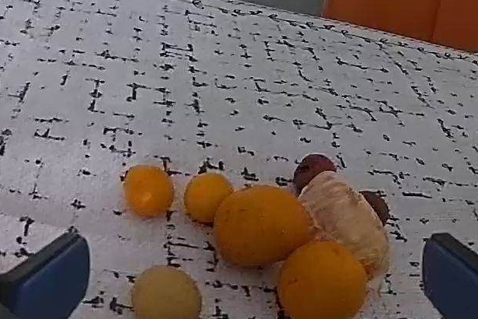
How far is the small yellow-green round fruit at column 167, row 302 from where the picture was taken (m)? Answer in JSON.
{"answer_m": 0.211}
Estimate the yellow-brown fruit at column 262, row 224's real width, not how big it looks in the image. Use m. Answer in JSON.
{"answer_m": 0.043}
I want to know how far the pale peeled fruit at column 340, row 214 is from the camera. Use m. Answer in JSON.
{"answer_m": 0.275}
